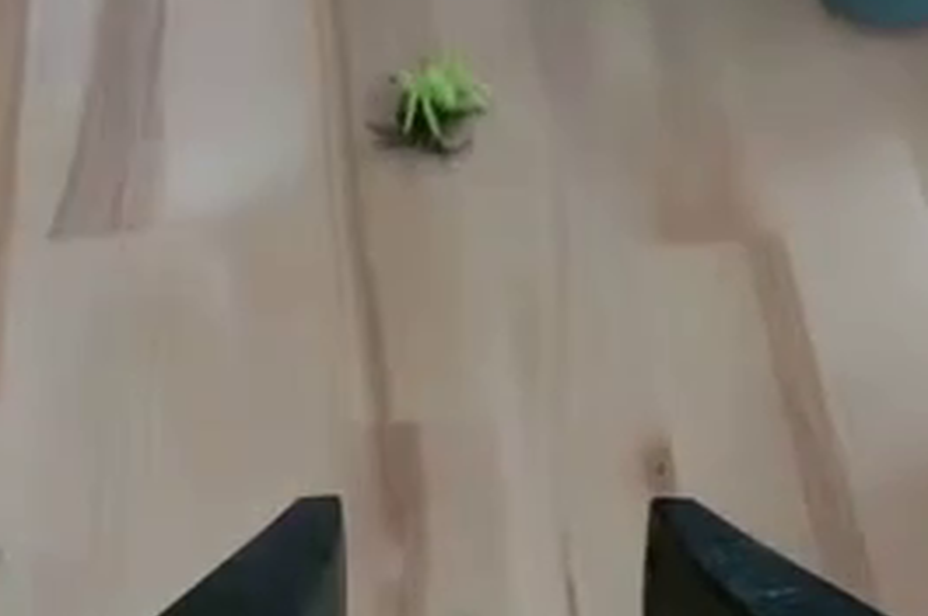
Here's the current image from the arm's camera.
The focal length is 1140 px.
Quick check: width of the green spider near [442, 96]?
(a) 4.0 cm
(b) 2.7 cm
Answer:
(b)
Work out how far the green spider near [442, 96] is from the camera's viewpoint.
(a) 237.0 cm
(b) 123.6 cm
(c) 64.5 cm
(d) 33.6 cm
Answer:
(d)
